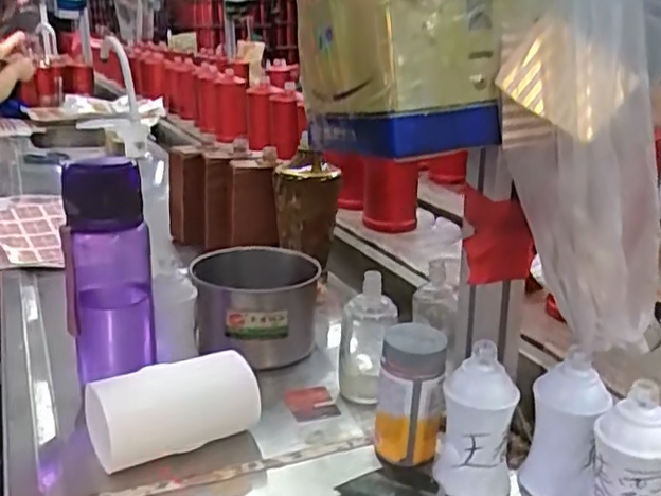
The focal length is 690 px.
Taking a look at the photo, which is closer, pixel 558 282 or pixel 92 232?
pixel 558 282

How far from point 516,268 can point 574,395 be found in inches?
4.50

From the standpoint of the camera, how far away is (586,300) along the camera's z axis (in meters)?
0.445

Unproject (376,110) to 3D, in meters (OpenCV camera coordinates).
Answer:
(0.030, -0.088, 0.444)

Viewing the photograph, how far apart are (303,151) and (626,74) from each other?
52.9cm

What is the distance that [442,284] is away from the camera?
67.9cm

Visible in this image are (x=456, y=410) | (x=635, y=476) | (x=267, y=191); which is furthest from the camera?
(x=267, y=191)

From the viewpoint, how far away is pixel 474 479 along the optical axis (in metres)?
0.525

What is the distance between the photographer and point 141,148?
1743 mm

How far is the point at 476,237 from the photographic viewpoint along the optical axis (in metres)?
0.557

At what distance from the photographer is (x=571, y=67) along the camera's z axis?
1.472 ft

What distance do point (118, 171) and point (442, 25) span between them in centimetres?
31.2

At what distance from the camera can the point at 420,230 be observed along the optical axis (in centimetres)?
109.4

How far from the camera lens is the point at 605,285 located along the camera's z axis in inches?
17.39

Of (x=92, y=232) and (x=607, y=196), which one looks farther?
(x=92, y=232)

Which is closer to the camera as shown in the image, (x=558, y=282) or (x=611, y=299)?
(x=611, y=299)

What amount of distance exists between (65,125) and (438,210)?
133.6cm

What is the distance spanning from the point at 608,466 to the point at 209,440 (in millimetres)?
311

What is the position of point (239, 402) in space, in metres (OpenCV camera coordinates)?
(-0.077, 0.130, 0.585)

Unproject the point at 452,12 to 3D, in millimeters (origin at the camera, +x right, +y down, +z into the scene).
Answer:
(76, -146, 429)

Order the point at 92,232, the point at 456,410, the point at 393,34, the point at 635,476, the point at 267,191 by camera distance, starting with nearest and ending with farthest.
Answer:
1. the point at 393,34
2. the point at 635,476
3. the point at 456,410
4. the point at 92,232
5. the point at 267,191

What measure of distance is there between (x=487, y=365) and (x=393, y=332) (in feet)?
0.263

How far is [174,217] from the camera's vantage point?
1.114 metres
